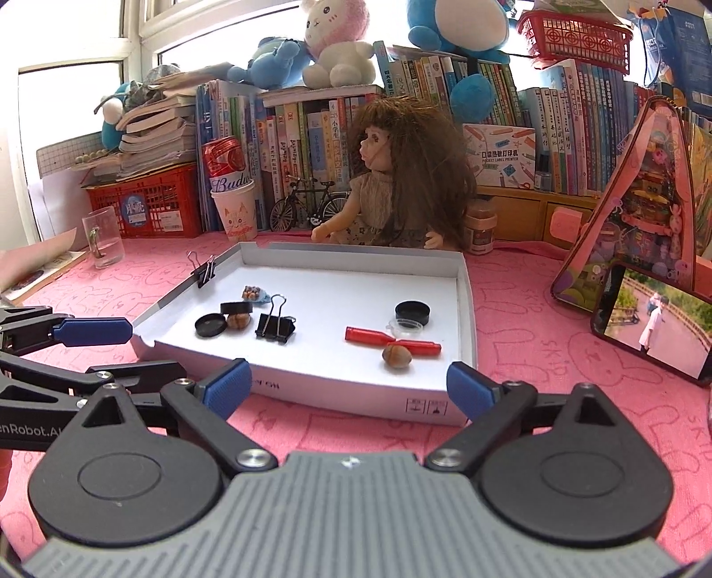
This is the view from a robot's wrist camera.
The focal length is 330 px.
the spot at (297, 64) observed depth (cm): 54.8
Euclidean the spot at (631, 278)–the spot at (360, 271) (cm): 31.8
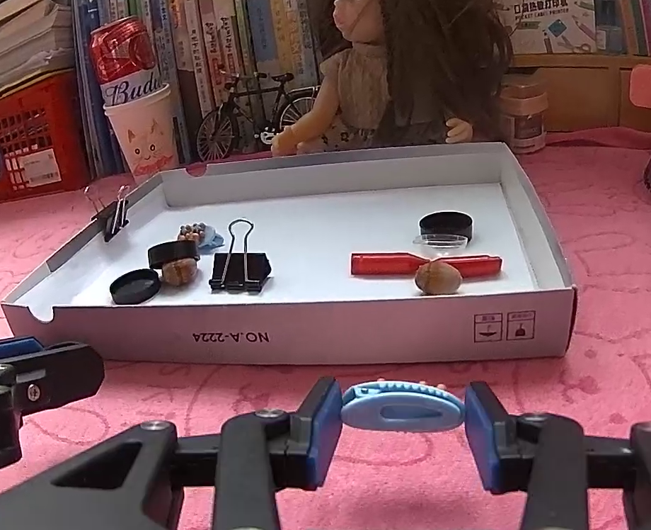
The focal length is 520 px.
the spot at (7, 423) observed depth (cm): 11.6
Euclidean the spot at (231, 147)–the spot at (36, 220) (cm): 23.9
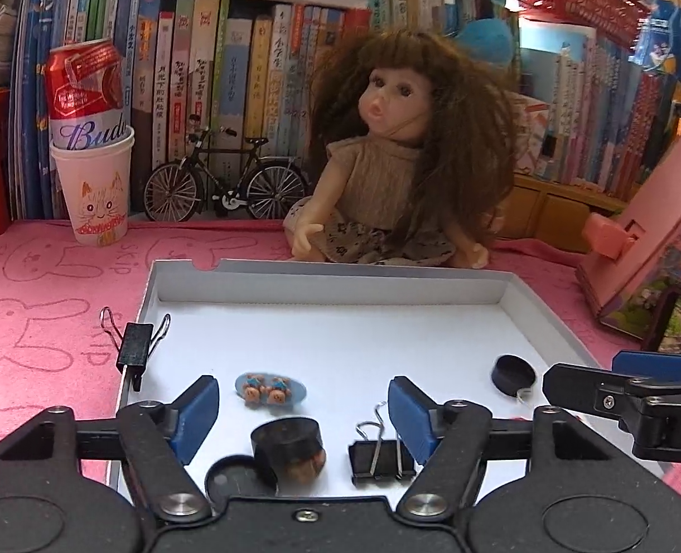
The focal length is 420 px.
the spot at (516, 200) observed depth (cm): 48.2
Euclidean the spot at (435, 470)–the spot at (67, 148) (cm): 34.1
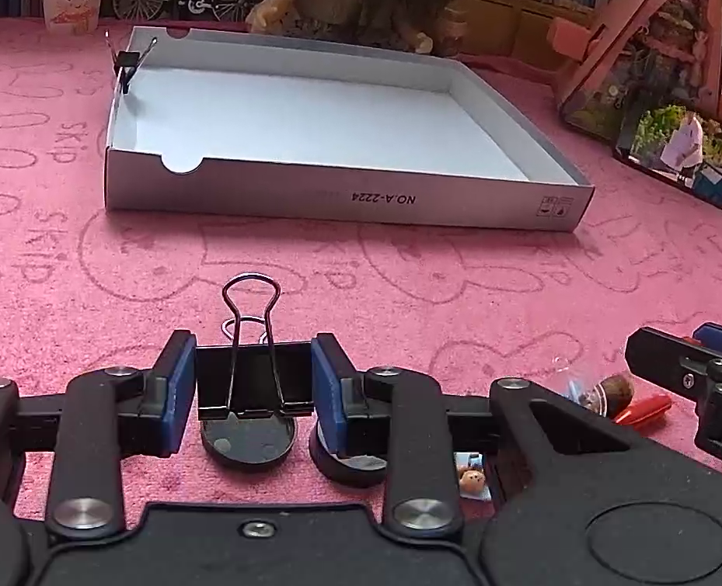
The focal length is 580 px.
the spot at (174, 134) observed depth (cm): 34.4
Euclidean the spot at (420, 318)–the spot at (561, 119) (cm): 39.1
